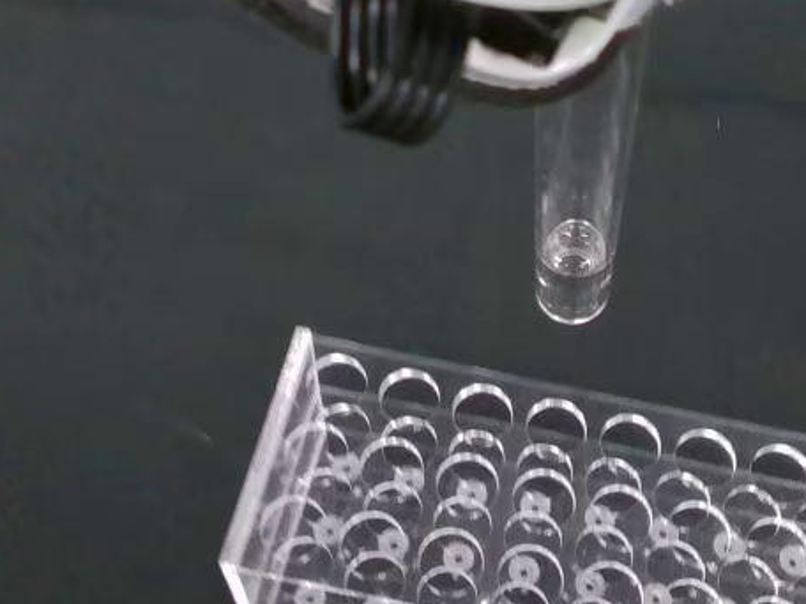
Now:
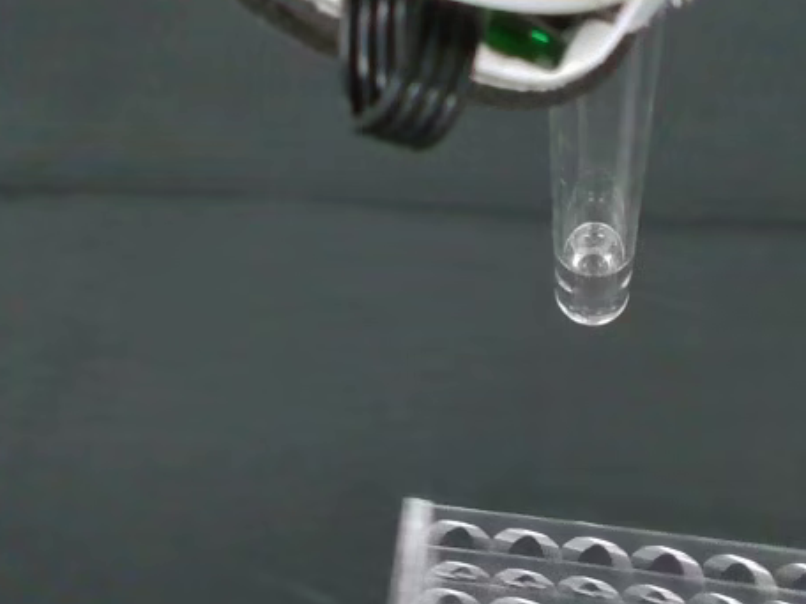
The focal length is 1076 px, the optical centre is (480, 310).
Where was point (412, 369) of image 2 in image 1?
[317, 200]
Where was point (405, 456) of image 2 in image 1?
[298, 289]
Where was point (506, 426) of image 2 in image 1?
[410, 268]
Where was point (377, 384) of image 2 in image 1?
[277, 212]
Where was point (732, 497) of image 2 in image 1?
[641, 360]
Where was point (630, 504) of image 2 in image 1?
[531, 358]
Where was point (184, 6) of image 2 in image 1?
out of view
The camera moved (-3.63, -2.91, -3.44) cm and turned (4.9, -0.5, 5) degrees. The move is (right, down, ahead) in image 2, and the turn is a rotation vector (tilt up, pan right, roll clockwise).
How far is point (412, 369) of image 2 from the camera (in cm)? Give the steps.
Match in image 1: (317, 200)
Lens distortion: small
With the camera's turn undone = (317, 200) rotated by (-4.9, 0.5, -5) degrees = (322, 306)
Parallax in x = 322 - 412 = -90 px
Pixels from centre = 322 - 480 = -158 px
Depth = (focal length × move right - pixels from centre × move ahead) / parallax = (1076 × (-3.63) - (-158) × (-3.44)) / (-90) = (-3905.88 - 543.52) / (-90) = -4449.4 / (-90) = 49.4 cm
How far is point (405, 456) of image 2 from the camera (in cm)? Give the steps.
Match in image 1: (298, 289)
Lens distortion: small
With the camera's turn undone = (298, 289) rotated by (-4.9, 0.5, -5) degrees = (310, 397)
Parallax in x = 310 - 405 = -95 px
Pixels from centre = 310 - 480 = -170 px
Depth = (focal length × move right - pixels from centre × move ahead) / parallax = (1076 × (-3.63) - (-170) × (-3.44)) / (-95) = (-3905.88 - 584.8) / (-95) = -4490.68 / (-95) = 47.3 cm
